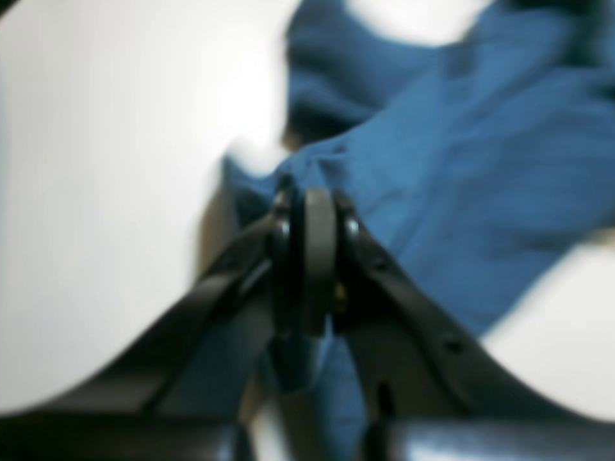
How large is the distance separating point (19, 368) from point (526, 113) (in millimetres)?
358

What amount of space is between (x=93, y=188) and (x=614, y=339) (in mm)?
342

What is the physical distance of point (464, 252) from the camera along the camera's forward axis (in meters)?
0.218

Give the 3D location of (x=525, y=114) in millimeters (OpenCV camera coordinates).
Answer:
(158, -84, 253)

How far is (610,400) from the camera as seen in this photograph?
0.208m

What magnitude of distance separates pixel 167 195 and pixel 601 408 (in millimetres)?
294

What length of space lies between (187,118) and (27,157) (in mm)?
100

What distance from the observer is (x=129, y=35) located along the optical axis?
0.814 feet

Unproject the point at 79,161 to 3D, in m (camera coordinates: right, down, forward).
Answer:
(-0.143, -0.043, 0.217)

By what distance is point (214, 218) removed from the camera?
215mm

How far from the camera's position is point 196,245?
0.687ft

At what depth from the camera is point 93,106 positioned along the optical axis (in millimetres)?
228

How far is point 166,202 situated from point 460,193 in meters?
0.189

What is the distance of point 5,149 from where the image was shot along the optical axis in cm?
21.4

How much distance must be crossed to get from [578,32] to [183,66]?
0.995ft

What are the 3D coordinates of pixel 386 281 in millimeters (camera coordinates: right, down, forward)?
(18, 12, 79)

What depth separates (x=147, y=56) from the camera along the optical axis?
0.800 feet

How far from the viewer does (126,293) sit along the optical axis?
19.8cm
